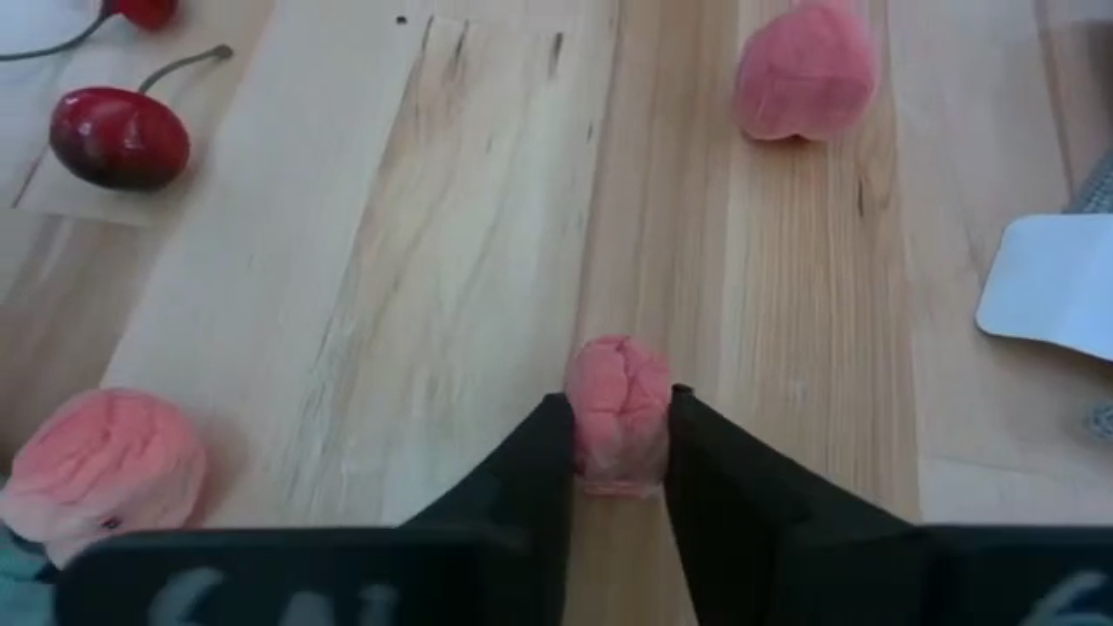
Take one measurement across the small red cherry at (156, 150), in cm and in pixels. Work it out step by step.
Real size ≈ 2.1 cm
Opposite edges: (138, 89), (167, 184)
Size in pixels = √((167 - 138)² + (184 - 89)²) = 99 px
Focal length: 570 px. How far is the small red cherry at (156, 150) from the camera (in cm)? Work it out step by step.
Depth = focal length × real size / size in pixels = 570 × 2.1 / 99 = 12.1 cm
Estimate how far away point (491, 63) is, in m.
0.154
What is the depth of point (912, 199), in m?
0.142
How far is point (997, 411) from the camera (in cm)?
12.3
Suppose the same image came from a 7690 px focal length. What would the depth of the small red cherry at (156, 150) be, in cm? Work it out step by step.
Depth = focal length × real size / size in pixels = 7690 × 2.1 / 99 = 163.1 cm
